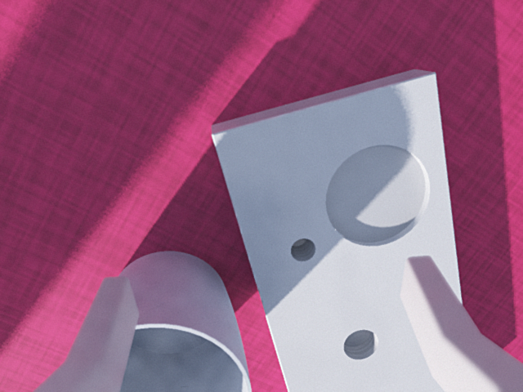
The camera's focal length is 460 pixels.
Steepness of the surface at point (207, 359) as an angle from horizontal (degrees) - 83 deg
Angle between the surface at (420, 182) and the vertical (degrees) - 88 deg
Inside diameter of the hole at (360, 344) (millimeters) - 16 millimeters
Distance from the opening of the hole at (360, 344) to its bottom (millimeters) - 9 millimeters
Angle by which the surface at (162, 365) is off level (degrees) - 82 deg
